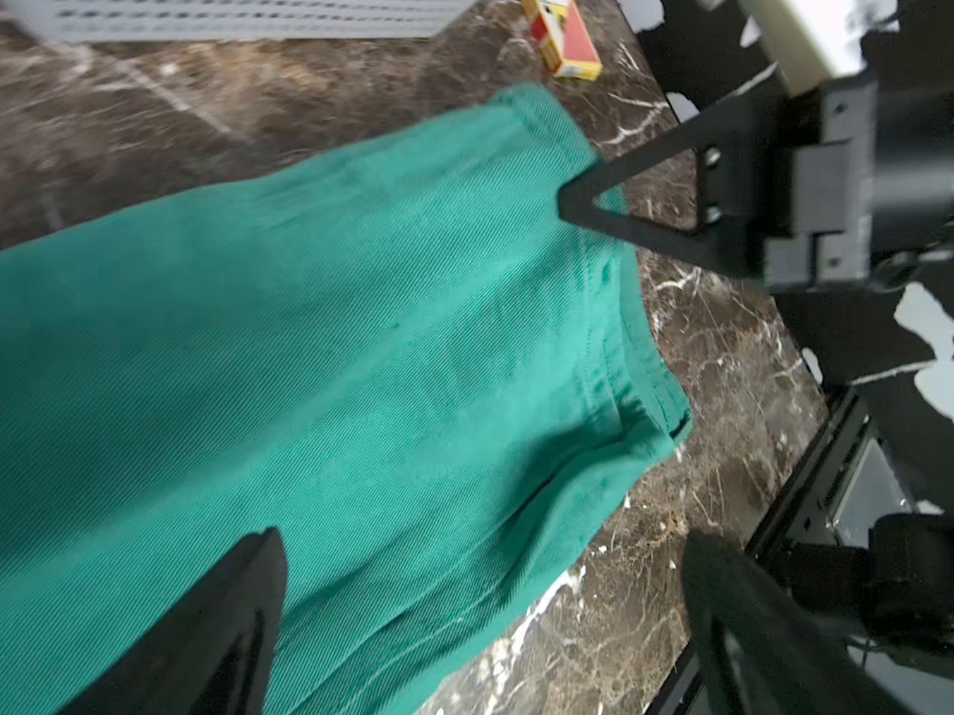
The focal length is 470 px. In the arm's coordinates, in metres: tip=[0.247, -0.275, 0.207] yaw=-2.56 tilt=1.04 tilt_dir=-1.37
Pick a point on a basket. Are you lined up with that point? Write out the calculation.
Basket: at (238, 2)
Going straight down, the gripper lands at: (319, 548)
Error right in the picture: about -0.089 m
Error up in the picture: about 0.264 m
Picture right, in the arm's axes = (cos(yaw), sin(yaw)) = (cos(-2.56), sin(-2.56)) = (-0.836, -0.549)
Picture up, in the arm's axes = (-sin(yaw), cos(yaw)) = (0.549, -0.836)
Move = error right * picture right + error up * picture up = -0.089 * (-0.836, -0.549) + 0.264 * (0.549, -0.836) = (0.219, -0.172) m
Goal = tip + move = (0.247, -0.275) + (0.219, -0.172) = (0.466, -0.447) m
Length of the move = sqrt(0.219^2 + (-0.172)^2) = 0.278 m
Lined up (within 0.02 m)? 0.278 >= 0.02, so no
